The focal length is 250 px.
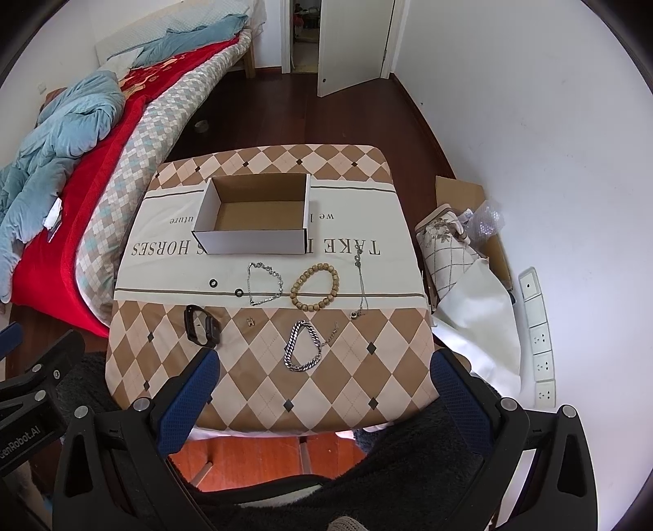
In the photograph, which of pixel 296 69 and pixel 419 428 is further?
pixel 296 69

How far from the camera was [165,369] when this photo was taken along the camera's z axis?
32.2cm

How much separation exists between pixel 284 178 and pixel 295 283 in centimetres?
18.3

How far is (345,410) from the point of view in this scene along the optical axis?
0.320 m

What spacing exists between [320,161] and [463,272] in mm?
536

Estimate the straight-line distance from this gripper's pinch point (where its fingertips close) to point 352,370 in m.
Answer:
0.240

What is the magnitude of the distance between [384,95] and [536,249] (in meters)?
1.619

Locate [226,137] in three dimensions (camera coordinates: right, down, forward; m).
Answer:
(-0.566, -0.804, 1.204)

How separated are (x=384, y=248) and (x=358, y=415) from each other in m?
0.276

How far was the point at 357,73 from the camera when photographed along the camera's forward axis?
1454mm

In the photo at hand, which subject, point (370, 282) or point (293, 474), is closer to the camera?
point (370, 282)

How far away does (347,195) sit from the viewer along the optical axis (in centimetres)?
47.3

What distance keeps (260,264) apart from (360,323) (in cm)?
18.5

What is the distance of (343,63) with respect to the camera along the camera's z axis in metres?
1.286

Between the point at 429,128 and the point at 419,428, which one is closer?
the point at 419,428

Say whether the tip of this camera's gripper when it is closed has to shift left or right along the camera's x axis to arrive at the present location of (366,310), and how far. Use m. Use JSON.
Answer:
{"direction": "right", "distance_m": 0.063}

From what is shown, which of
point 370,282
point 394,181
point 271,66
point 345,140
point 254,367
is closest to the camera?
point 254,367

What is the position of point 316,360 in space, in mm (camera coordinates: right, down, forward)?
(-12, 119, 347)

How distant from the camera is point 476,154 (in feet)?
2.774

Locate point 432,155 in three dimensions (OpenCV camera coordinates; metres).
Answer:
(0.621, -0.708, 1.237)

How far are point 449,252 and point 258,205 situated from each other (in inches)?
22.83

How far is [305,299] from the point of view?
384 mm

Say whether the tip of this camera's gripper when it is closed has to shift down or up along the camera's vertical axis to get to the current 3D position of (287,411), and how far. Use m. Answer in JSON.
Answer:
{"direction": "down", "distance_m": 0.150}

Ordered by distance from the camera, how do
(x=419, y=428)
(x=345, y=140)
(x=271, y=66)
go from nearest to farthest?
(x=419, y=428) < (x=345, y=140) < (x=271, y=66)

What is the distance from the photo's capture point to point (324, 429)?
31.3 cm

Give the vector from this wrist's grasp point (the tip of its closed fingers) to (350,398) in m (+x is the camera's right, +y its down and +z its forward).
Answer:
(0.036, 0.134, 0.199)

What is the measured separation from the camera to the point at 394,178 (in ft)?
3.686
